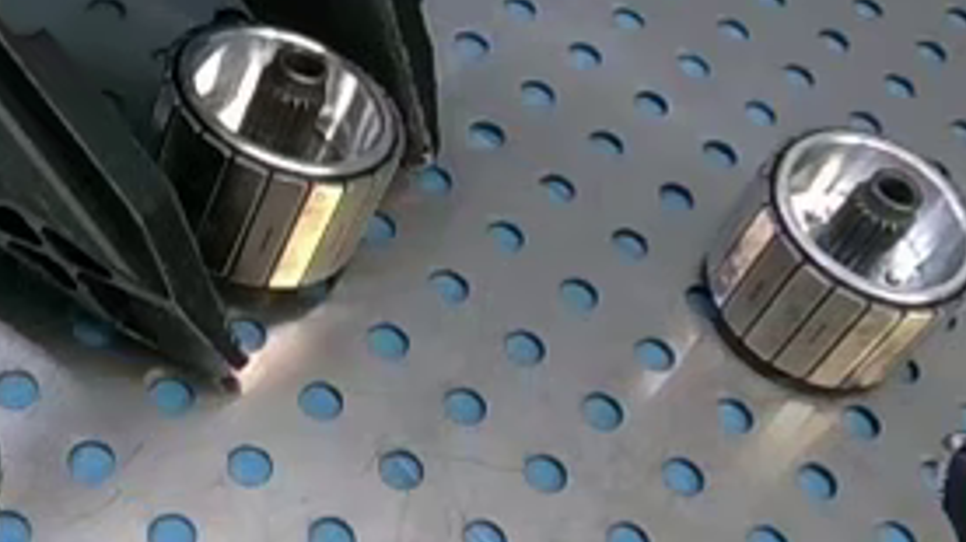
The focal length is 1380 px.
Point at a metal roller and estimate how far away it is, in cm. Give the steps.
Location: (841, 253)
Edge pixels: (746, 189), (934, 330)
Size in pixels = sqrt((934 - 746)^2 + (330 - 189)^2) = 235 px
Physical size ≈ 3.4 cm
Distance = focal length * physical size / size in pixels = 1380 * 3.4 / 235 = 20.0 cm
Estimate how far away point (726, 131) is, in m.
0.246
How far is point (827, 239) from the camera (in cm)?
20.8
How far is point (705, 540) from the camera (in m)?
0.198
